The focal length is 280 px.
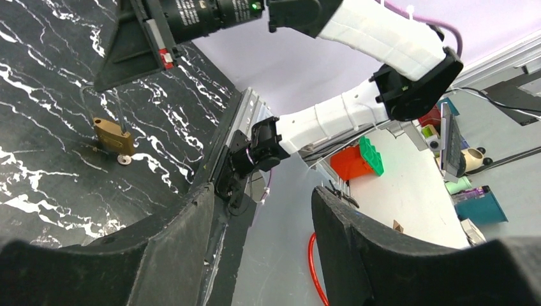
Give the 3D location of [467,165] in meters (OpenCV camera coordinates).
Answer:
(1.803, 0.087, 2.430)

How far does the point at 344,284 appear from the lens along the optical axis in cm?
8.6

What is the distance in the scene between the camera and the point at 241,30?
2.271 ft

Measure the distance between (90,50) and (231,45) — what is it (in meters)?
0.351

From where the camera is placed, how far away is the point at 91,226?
0.358m

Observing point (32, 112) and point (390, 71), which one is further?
point (390, 71)

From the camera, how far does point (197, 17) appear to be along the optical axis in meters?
0.290

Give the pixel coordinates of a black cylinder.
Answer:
(191,9)

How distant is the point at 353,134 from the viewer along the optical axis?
82.2cm

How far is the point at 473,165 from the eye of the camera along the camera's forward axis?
2.414 meters

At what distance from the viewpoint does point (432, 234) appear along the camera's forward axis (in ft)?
6.915

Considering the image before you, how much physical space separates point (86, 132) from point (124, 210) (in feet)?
0.422

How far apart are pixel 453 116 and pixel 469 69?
4.63 inches

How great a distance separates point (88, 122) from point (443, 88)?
532 millimetres

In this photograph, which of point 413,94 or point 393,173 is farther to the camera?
point 393,173

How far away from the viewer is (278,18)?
0.292 meters

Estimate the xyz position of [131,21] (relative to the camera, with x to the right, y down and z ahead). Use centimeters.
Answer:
(-14.1, -14.1, 28.7)

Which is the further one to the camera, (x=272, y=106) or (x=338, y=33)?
(x=272, y=106)
